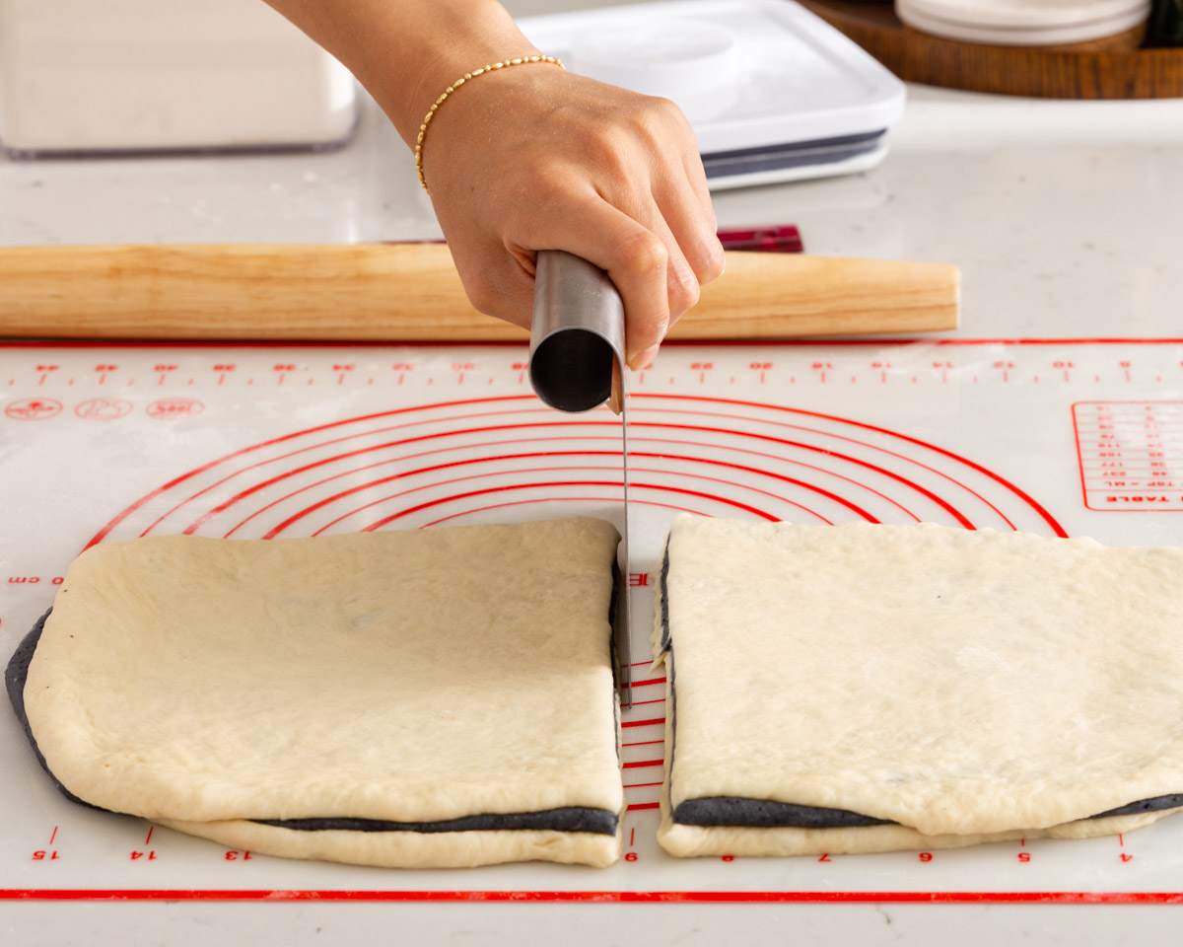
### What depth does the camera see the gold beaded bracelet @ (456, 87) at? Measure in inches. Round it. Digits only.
23

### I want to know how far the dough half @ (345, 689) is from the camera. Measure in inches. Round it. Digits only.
22

